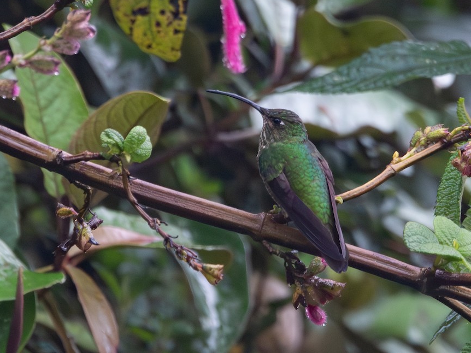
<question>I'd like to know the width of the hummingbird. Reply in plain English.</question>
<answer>Just about 3.0 cm.</answer>
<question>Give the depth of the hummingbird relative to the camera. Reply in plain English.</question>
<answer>I'd say 41.9 cm.</answer>
